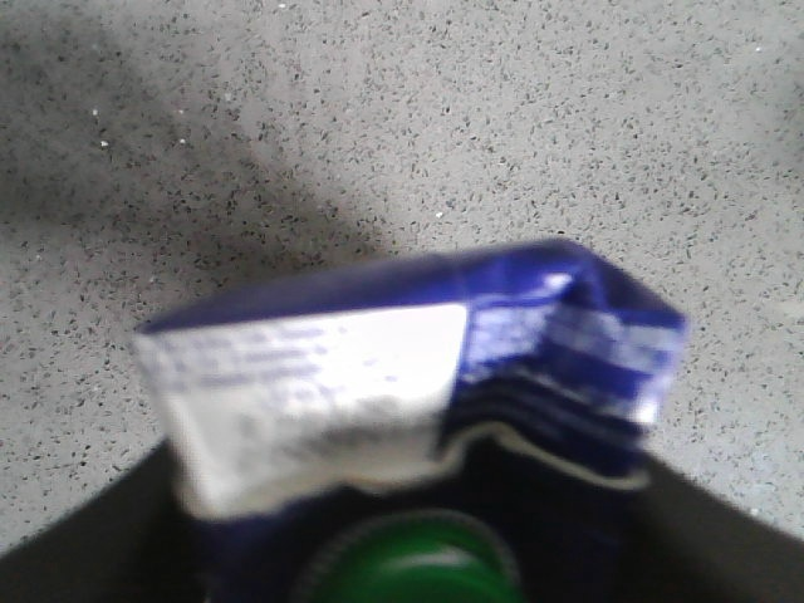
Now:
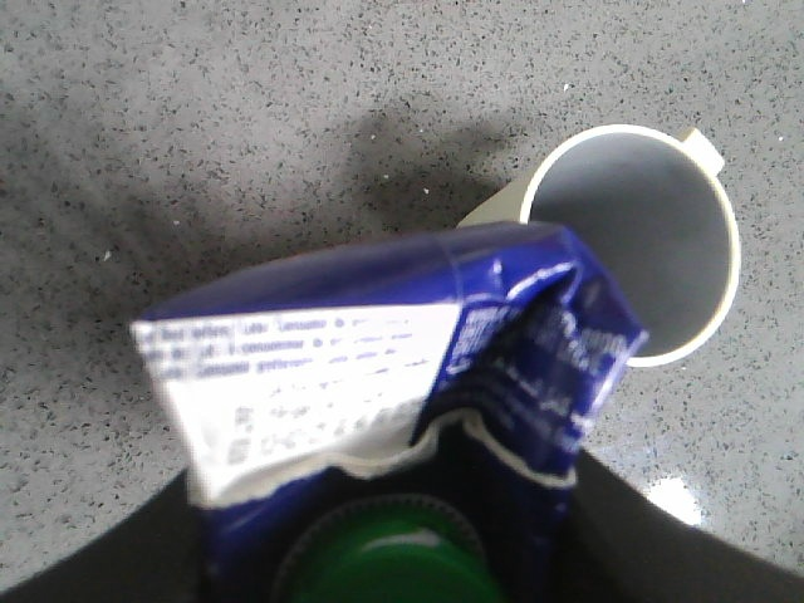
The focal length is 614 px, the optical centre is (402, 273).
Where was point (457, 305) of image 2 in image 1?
moved
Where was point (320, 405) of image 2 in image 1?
moved
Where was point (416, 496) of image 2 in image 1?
on the gripper
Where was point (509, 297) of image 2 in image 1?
moved
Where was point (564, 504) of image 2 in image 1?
on the gripper
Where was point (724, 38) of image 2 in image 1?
out of view
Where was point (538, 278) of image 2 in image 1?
moved
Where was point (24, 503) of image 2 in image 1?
hidden
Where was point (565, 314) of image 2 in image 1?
moved
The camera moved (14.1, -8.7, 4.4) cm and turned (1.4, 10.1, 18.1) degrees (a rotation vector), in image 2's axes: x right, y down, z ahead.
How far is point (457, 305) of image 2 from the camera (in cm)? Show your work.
Same point in image 1: it moved, so can't triangulate
Estimated depth ≈ 7.0 cm
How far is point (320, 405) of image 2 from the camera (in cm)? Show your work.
Same point in image 1: it moved, so can't triangulate
Estimated depth ≈ 6.9 cm
